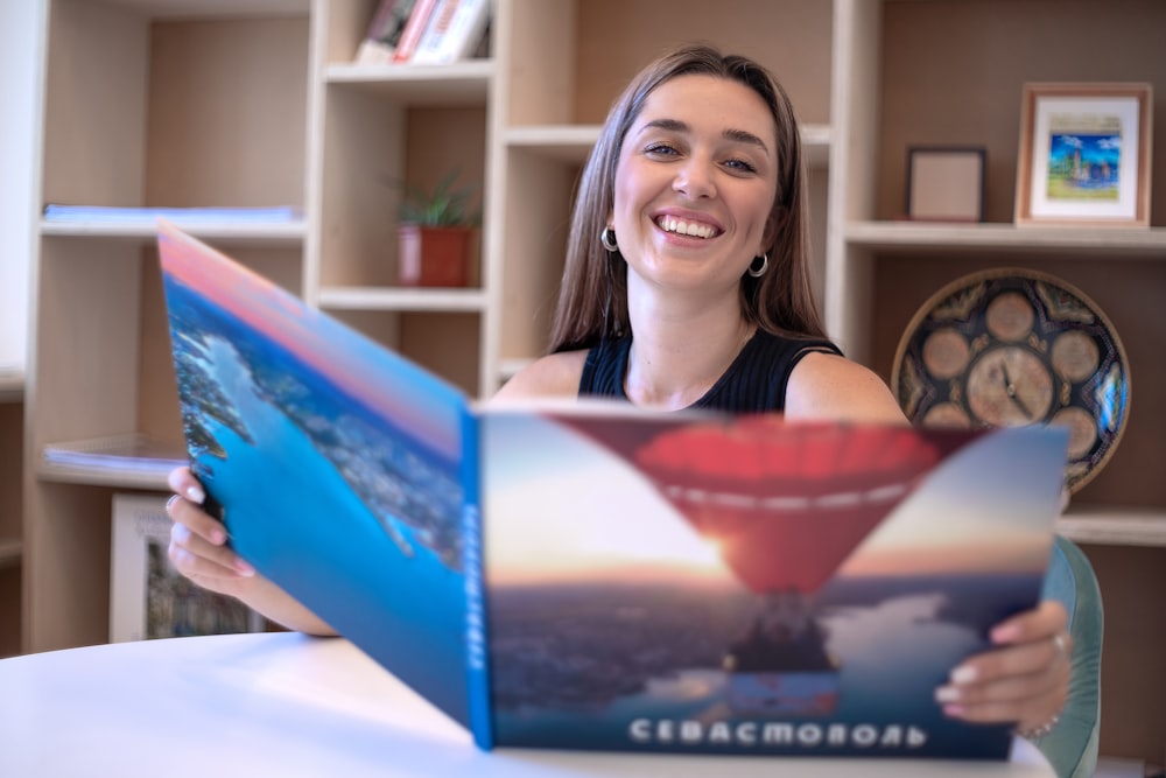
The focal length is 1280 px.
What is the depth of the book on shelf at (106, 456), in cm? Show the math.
Edges: (43, 448), (188, 461)
Physical size ≈ 29.0 cm
Size in pixels = sqrt((188 - 43)^2 + (461 - 448)^2) = 146 px
Distance from the camera = focal length * physical size / size in pixels = 1280 * 29.0 / 146 = 254.2 cm
